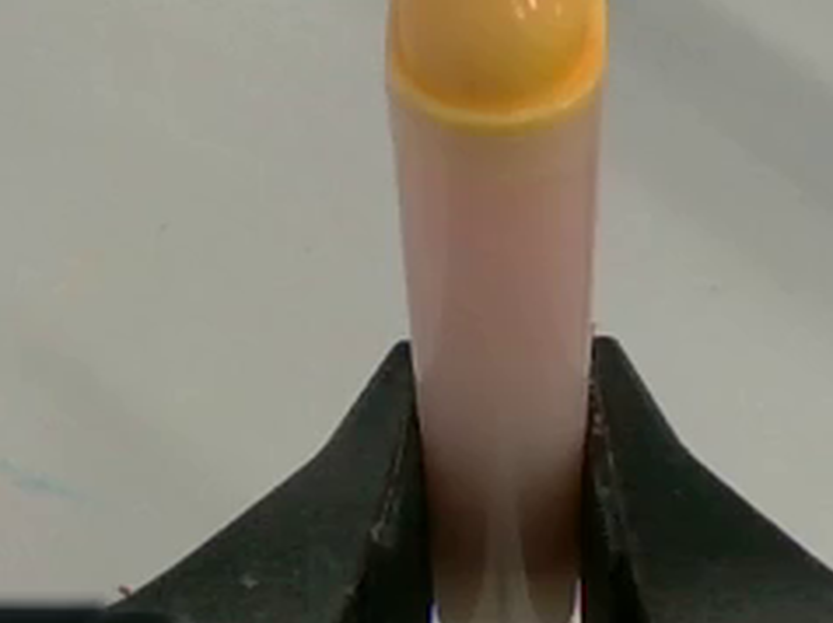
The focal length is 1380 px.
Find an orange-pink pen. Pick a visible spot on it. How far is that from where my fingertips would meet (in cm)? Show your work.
Where the fingertips would meet: pixel (502, 369), depth ~ 14.9 cm
Orange-pink pen: pixel (491, 159), depth ~ 8.8 cm
Forward = object depth - fingertip depth = 8.8 - 14.9 = -6.1 cm
Right of the fingertips ~ 0.0 cm
Down from the fingertips ~ -2.1 cm
Total distance = sqrt(forward**2 + right**2 + down**2) = sqrt((-6.1)**2 + 0.0**2 + (-2.1)**2) = 6.5 cm
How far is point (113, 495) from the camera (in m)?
0.354
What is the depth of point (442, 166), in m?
0.090
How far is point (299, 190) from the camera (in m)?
0.434
